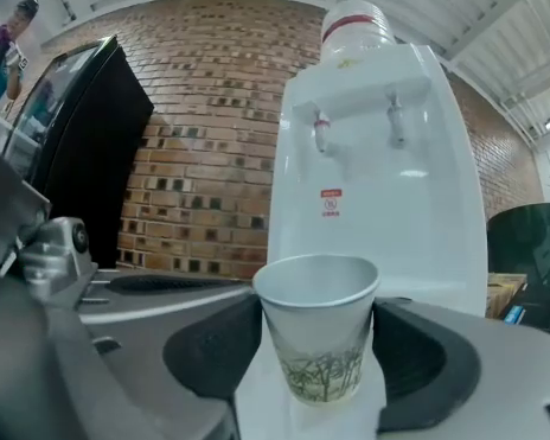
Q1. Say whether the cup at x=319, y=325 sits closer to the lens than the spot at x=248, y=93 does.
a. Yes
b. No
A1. a. Yes

